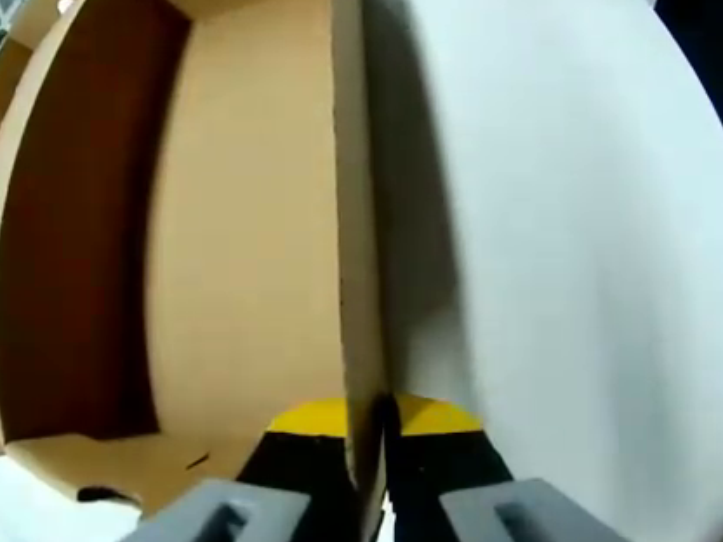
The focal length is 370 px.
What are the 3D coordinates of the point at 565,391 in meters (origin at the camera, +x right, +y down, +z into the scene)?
(0.089, 0.055, 0.138)

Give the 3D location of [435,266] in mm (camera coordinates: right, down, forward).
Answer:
(32, -2, 158)

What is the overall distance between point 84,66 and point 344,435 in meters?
0.23

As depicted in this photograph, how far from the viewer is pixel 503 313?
5.88 inches

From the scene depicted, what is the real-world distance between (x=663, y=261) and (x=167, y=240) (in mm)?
264

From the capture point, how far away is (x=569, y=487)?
0.13m

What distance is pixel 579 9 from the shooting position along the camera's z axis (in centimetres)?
16.1

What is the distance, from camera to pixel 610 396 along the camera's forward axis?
5.23 inches

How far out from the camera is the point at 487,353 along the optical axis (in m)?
0.15

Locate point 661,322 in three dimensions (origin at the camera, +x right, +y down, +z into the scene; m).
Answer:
(0.143, 0.029, 0.132)

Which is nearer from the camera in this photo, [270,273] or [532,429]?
[532,429]

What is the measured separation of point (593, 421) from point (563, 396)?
0.02 meters

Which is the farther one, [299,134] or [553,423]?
[299,134]

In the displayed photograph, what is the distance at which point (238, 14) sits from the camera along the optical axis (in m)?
0.21

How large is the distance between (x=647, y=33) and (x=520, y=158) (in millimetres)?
155

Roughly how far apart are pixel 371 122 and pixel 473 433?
149mm

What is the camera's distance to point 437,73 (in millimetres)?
172

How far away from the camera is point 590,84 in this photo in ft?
0.51

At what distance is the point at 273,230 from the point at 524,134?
132 mm

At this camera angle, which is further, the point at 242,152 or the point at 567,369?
the point at 242,152

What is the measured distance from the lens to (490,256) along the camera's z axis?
0.15m
